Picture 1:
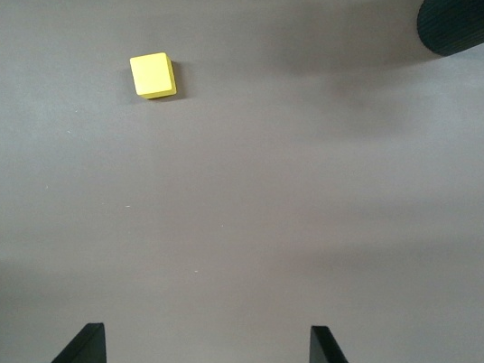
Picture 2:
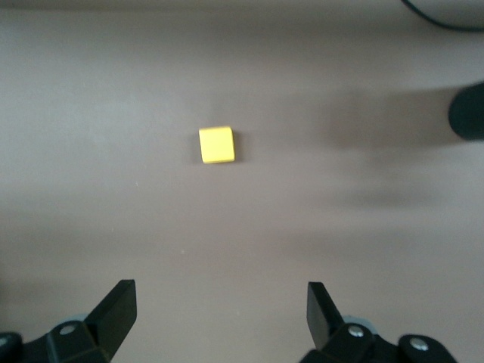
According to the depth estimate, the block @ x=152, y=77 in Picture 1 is 47 centimetres from the camera.
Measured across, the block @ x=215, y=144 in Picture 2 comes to 5 centimetres.
